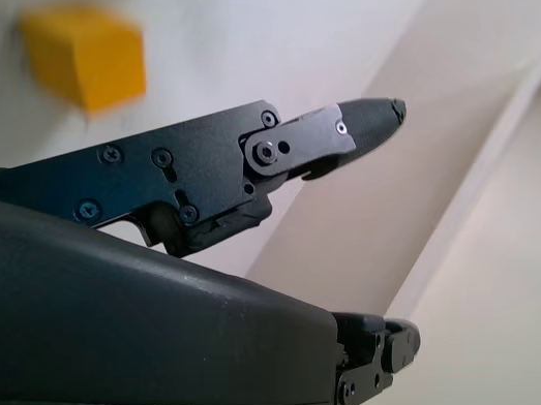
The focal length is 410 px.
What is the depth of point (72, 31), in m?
0.220
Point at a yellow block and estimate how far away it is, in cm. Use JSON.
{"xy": [86, 56], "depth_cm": 22.4}
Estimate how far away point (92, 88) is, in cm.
23.8
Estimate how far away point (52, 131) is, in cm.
28.3
